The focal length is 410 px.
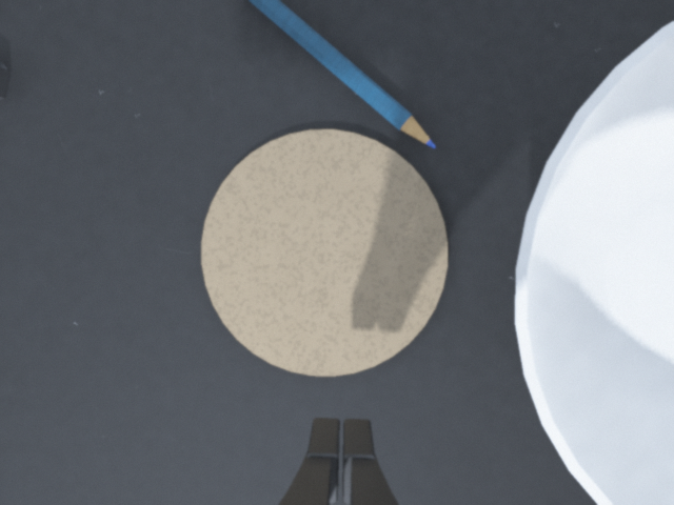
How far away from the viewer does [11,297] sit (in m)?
0.172

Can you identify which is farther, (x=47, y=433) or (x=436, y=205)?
(x=47, y=433)

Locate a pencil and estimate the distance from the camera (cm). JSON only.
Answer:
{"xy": [342, 67], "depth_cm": 15.1}

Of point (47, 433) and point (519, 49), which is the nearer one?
point (519, 49)

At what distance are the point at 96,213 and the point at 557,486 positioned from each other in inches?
8.53

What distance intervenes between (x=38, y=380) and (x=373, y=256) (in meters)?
0.152

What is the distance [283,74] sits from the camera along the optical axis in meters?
0.159

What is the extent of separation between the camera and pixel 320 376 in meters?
0.165

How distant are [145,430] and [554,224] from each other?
179 millimetres

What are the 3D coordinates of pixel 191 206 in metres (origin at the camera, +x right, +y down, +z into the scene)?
(-0.059, -0.019, 0.165)

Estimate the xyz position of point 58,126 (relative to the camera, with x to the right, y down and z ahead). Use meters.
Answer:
(-0.114, -0.052, 0.167)

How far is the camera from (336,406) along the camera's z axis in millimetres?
165

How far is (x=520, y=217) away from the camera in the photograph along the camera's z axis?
0.513 feet

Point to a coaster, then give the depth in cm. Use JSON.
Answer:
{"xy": [324, 253], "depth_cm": 15.8}

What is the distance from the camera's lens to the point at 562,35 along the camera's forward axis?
152 mm

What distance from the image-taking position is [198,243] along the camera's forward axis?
16.5cm

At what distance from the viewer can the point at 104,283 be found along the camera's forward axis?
16.9cm

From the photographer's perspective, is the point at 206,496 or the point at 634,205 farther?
the point at 206,496

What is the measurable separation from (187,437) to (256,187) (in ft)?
0.354
